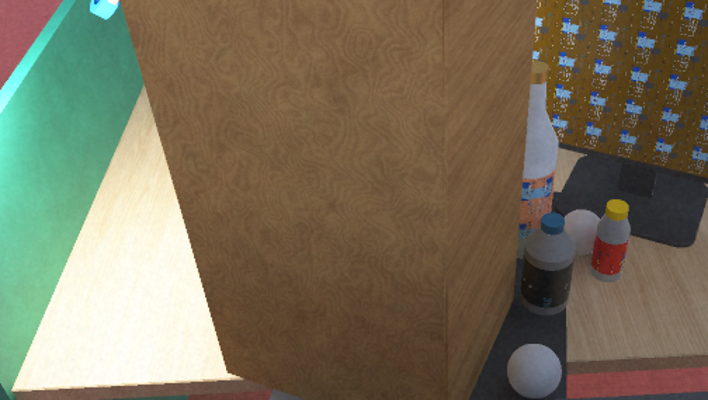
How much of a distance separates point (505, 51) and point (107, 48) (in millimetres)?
905

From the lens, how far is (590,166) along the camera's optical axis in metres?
1.287

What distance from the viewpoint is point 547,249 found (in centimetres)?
99.1

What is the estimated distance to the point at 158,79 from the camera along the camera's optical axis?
74.6cm

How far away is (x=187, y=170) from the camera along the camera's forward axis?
0.809 meters

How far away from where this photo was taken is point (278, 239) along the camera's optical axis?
2.658 feet

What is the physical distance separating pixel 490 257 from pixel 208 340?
41.4cm

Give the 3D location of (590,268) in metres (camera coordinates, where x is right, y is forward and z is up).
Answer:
(0.343, 1.108, -0.100)

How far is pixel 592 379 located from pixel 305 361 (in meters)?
1.026

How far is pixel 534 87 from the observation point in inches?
38.83

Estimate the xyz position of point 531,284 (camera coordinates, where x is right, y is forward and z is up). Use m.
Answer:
(0.238, 1.030, -0.113)

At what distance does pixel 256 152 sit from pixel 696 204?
77.3 cm

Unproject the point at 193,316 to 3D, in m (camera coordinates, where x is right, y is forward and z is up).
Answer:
(-0.220, 1.109, -0.161)

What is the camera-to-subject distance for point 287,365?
95.1 cm

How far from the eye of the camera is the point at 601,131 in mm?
1173

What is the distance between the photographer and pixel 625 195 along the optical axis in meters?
1.221

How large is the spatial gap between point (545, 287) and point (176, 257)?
551mm
